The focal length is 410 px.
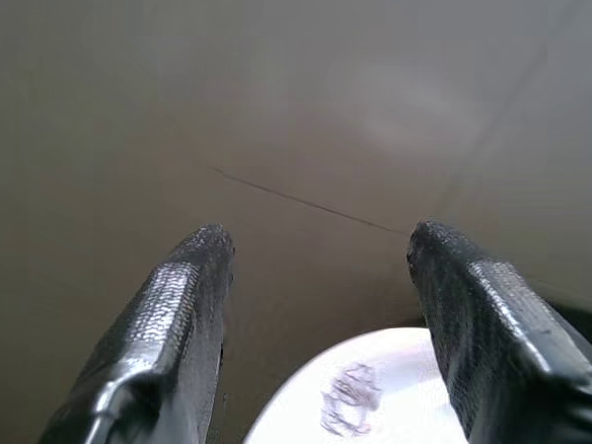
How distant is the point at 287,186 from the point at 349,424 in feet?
0.605

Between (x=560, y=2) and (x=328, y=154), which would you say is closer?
(x=560, y=2)

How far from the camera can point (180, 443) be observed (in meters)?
0.065

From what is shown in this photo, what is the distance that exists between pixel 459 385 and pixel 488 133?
0.869ft

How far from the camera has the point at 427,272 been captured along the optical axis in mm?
94

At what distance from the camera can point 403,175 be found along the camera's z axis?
32.6 centimetres

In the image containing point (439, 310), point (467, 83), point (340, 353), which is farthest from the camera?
point (467, 83)

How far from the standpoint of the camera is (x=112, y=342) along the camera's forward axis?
0.062 m

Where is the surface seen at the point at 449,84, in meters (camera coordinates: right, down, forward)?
(0.105, -0.094, 0.280)

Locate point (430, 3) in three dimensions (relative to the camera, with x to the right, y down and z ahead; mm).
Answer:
(83, -136, 252)

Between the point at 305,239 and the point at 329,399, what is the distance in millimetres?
168

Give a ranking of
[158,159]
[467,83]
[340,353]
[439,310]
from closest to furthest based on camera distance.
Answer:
1. [439,310]
2. [340,353]
3. [467,83]
4. [158,159]

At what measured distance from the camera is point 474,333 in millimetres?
70

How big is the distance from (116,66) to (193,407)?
0.937 ft

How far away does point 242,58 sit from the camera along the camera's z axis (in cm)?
27.9

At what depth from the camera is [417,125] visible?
0.299m

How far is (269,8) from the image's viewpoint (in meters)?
0.259

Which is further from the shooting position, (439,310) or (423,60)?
(423,60)

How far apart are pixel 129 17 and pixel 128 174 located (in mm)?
126

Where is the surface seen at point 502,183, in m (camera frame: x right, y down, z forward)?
(0.161, -0.030, 0.322)

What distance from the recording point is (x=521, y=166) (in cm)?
31.2

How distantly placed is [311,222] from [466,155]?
13.5 cm

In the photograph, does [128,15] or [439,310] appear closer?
[439,310]
